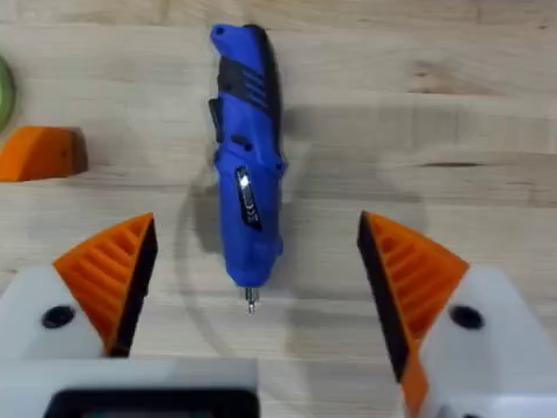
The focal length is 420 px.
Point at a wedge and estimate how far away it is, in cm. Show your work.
Location: (36, 153)
Edges: (37, 125), (37, 179)
Apparent span = 179 - 125 = 54 px
Physical span ≈ 4.0 cm
Distance from the camera = focal length * physical span / apparent span = 420 * 4.0 / 54 = 31.1 cm
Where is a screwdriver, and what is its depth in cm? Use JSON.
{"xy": [248, 174], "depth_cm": 31.8}
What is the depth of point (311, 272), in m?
0.368
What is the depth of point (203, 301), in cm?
37.2
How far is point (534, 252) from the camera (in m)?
0.363
